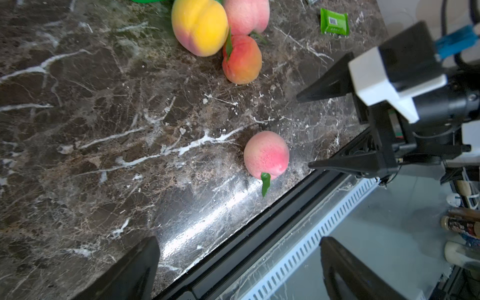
The side of the gripper that the pink peach at (265, 152) is on is the right.
Ignoring sideways offset, the pink peach at (265, 152) is ahead of the fingertips along the approach axis by 16.0 centimetres.
